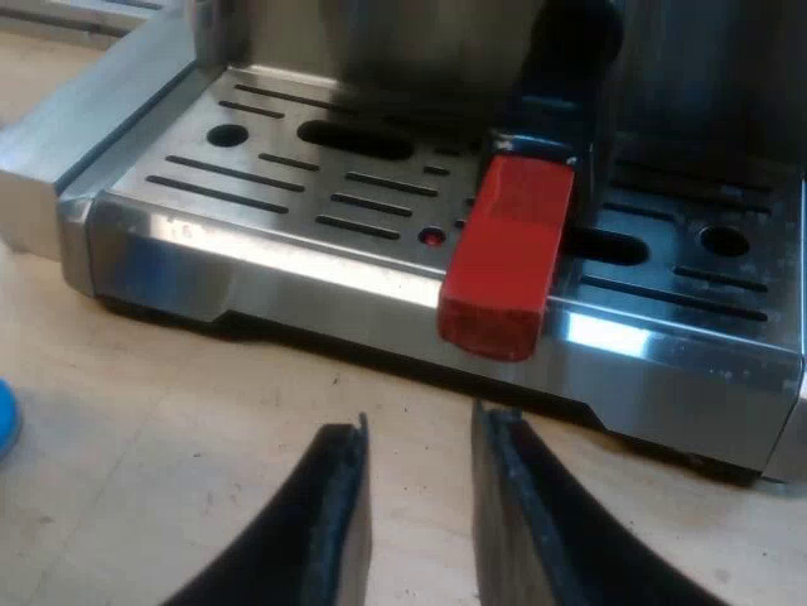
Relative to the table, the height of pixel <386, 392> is 0 mm.
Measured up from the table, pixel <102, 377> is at 0 mm.
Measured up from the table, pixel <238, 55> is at 63 mm.
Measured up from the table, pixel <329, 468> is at 173 mm.
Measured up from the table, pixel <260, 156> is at 56 mm.
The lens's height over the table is 258 mm.
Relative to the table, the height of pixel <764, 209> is 58 mm.
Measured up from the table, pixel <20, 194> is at 39 mm.
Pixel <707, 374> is 52 mm above the table.
